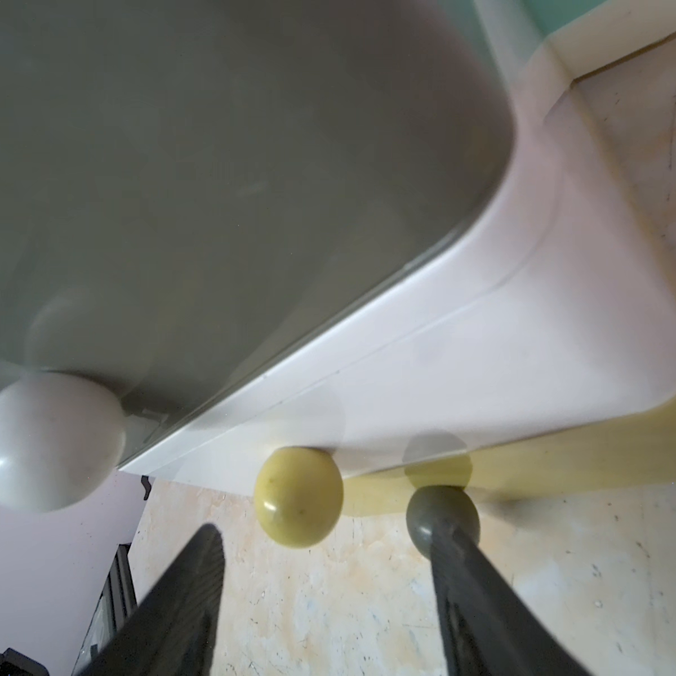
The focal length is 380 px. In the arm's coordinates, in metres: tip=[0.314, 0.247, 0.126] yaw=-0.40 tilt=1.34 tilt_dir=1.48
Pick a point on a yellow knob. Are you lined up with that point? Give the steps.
Yellow knob: pixel (298, 482)
Going straight down, the gripper lands at: (559, 598)
Error right in the picture ~ -0.013 m
Error up in the picture ~ 0.017 m
Picture right, in the arm's axes = (cos(yaw), sin(yaw)) = (cos(-0.40), sin(-0.40)) = (0.921, -0.389)
Picture up, in the arm's axes = (-sin(yaw), cos(yaw)) = (0.389, 0.921)
Move = error right * picture right + error up * picture up = -0.013 * (0.921, -0.389) + 0.017 * (0.389, 0.921) = (-0.005, 0.021) m
Target = tip + move = (0.314, 0.247) + (-0.005, 0.021) = (0.309, 0.268) m
Distance to move = sqrt((-0.005)**2 + 0.021**2) = 0.022 m
Lined up (within 0.02 m)? 0.022 >= 0.02, so no
